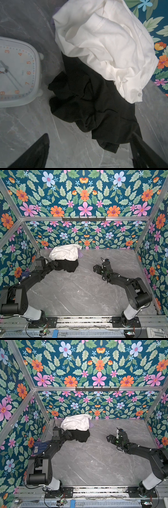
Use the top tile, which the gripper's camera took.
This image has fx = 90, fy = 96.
- Euclidean the white rounded-square clock at x=1, y=69–the cloth at x=85, y=102 (inches): 5.7
- the white rounded-square clock at x=1, y=69-the spot at x=12, y=113 closer to camera: white rounded-square clock at x=1, y=69
- depth of the cloth at x=85, y=102 (inches): 7.9
- the spot at x=32, y=105 z distance from camera (inches): 7.2
